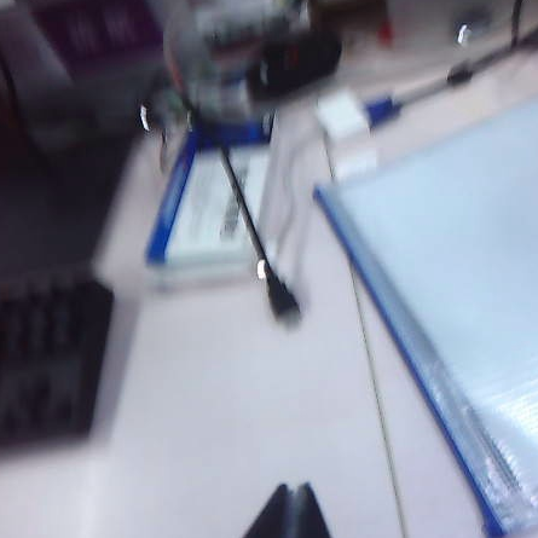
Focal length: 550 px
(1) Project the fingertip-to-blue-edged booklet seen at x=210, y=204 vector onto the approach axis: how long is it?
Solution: I'd say 0.391 metres.
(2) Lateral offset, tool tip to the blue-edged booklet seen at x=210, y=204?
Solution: For the blue-edged booklet seen at x=210, y=204: 0.115 metres to the left.
